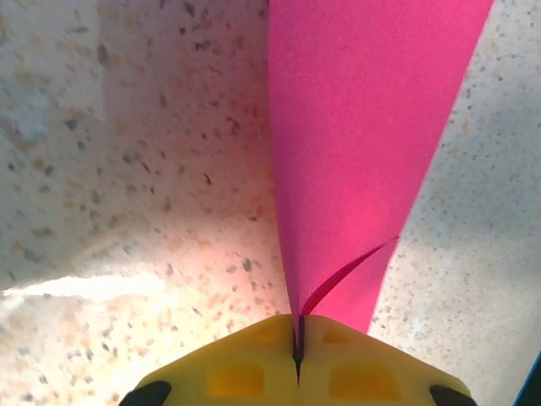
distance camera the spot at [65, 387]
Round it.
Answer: 4 inches
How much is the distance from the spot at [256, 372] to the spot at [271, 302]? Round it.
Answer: 3 inches
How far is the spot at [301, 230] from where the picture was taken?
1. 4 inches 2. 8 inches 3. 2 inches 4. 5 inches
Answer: 4
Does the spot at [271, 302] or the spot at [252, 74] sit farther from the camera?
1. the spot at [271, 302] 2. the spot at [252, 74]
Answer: 1
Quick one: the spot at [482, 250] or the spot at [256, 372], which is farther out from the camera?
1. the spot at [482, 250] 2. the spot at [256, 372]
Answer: 1
